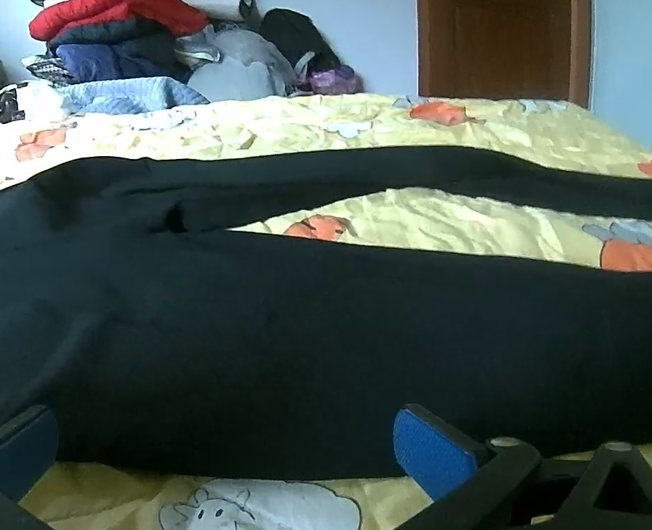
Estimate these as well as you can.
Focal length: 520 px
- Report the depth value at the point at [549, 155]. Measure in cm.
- 51.2cm.
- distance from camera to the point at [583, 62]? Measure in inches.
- 51.3in.
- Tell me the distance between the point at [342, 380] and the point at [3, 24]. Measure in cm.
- 290.5cm.
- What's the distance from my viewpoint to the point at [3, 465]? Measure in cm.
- 8.0cm.
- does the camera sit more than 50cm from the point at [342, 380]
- Nope.
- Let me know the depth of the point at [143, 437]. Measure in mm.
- 201mm.
